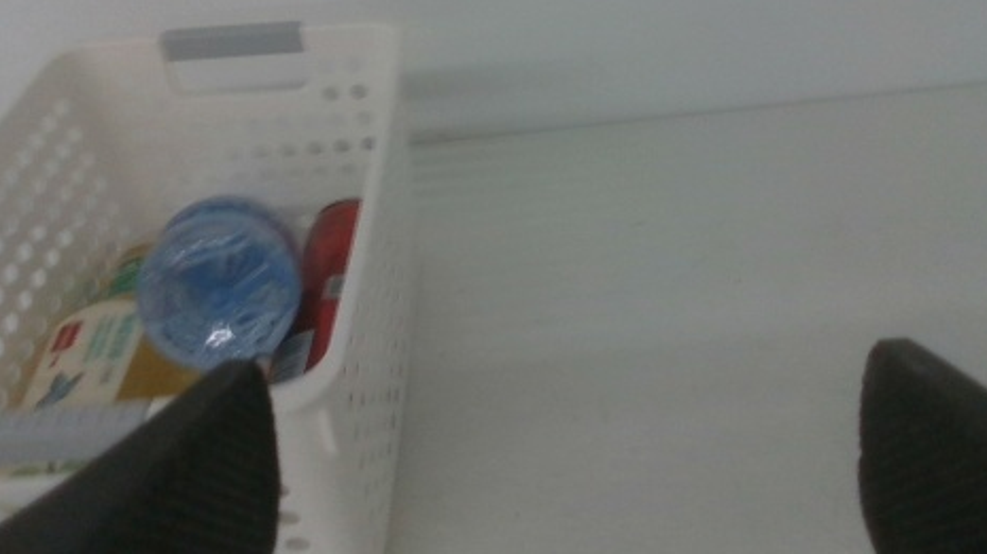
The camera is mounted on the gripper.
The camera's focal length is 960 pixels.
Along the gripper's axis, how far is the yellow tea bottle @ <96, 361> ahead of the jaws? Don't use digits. Two hundred fifty-eight millimetres.
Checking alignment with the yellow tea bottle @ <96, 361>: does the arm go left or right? Left.
